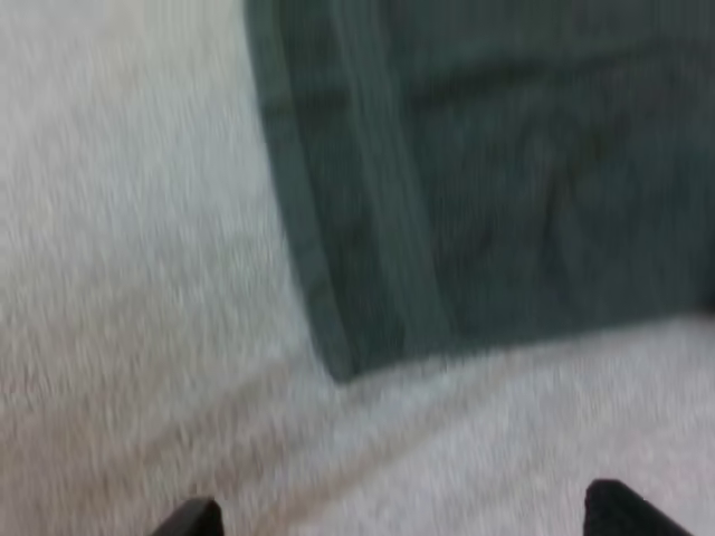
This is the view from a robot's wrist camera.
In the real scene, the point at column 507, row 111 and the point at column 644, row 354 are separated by 0.14m, point to point.
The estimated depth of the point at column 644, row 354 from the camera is 0.35m.
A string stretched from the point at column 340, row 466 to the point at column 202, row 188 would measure 0.15m.
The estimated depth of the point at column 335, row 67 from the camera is 0.34m.
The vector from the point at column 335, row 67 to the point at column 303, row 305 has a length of 0.12m.
